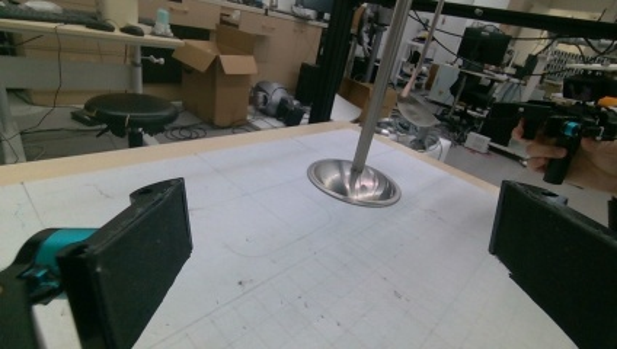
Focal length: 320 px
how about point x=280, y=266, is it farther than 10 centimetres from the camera yes
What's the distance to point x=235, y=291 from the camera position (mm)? 267 millimetres, roughly.
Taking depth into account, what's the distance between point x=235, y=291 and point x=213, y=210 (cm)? 12.0 centimetres
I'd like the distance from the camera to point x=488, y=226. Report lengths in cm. Maybe 46.3 centimetres.
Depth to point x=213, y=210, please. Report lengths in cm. The camera is 36.0 centimetres from point x=213, y=210.
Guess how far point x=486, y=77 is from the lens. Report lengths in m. Around 3.201 metres.
